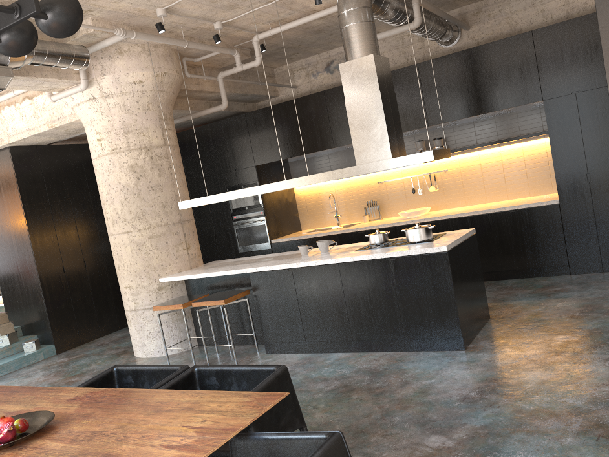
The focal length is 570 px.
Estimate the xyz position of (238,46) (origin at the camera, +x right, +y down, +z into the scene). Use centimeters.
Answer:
(-92, -254, 802)

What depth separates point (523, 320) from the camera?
5593mm

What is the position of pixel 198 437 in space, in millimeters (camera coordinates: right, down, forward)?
(-433, 853, 2339)

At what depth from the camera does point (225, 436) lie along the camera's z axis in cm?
230

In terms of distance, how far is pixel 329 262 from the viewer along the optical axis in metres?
5.59

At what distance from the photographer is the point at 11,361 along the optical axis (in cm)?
770

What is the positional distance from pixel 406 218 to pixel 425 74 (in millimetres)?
2127

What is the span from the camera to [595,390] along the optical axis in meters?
3.77

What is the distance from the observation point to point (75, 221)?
8.82 m

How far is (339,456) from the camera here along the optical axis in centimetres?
213

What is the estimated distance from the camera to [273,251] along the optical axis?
9.28 metres

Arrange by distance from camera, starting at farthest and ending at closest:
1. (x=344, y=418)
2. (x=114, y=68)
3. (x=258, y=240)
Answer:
(x=258, y=240) > (x=114, y=68) > (x=344, y=418)

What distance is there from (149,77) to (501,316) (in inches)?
187

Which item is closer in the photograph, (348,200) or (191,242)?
(191,242)

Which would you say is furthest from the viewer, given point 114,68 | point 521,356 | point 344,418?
point 114,68

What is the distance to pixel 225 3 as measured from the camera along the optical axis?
6.24m

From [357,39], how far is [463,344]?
298 centimetres

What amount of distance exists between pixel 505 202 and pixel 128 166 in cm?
504

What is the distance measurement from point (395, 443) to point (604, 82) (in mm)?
5130

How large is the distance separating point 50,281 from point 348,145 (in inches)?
187

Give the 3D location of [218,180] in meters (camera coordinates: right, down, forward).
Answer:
(-1.44, -0.80, 9.62)

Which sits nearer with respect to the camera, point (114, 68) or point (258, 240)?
point (114, 68)

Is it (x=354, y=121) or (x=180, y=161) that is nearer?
(x=354, y=121)
